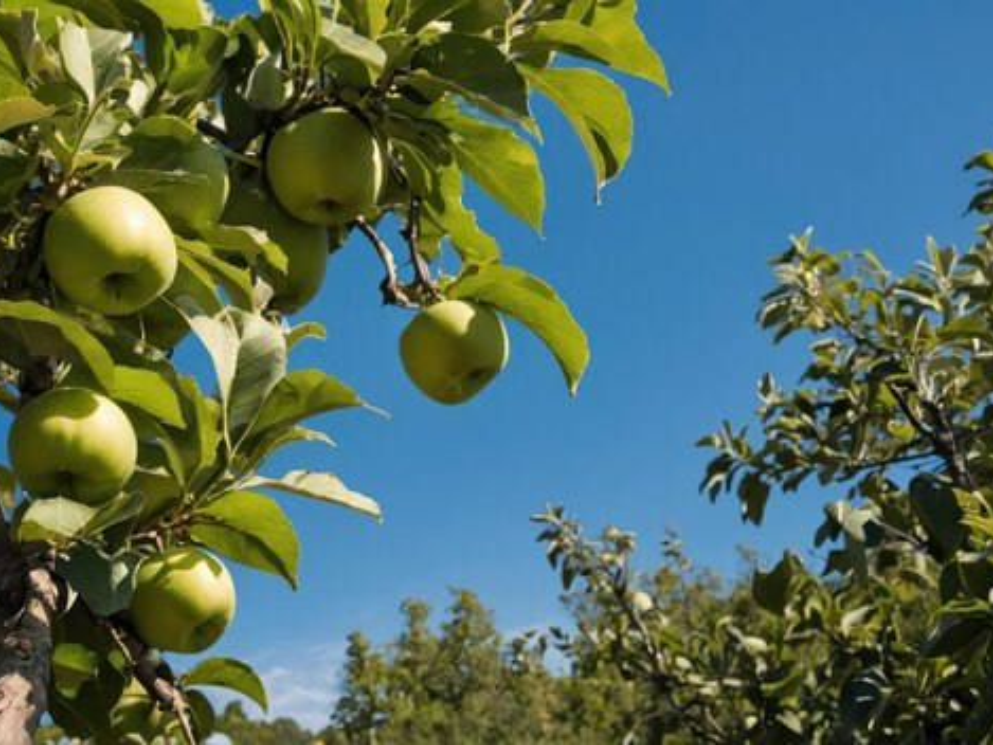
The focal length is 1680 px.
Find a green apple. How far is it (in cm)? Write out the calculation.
Location: (109, 250)
Opposite edges: (49, 221), (172, 280)
Apparent size = √((172 - 49)² + (280 - 221)²) = 136 px
True size ≈ 7.2 cm
Distance = focal length · true size / apparent size = 1680 · 7.2 / 136 = 88.9 cm
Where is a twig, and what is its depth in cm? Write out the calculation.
Location: (416, 250)
Opposite edges: (409, 202), (426, 297)
Apparent size = √((426 - 409)² + (297 - 202)²) = 97 px
True size ≈ 6.3 cm
Distance = focal length · true size / apparent size = 1680 · 6.3 / 97 = 109.1 cm
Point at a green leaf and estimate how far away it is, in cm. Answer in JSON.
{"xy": [17, 324], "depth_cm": 88.0}
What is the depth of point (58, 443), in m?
0.913
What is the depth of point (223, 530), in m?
1.057
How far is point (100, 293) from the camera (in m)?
0.900
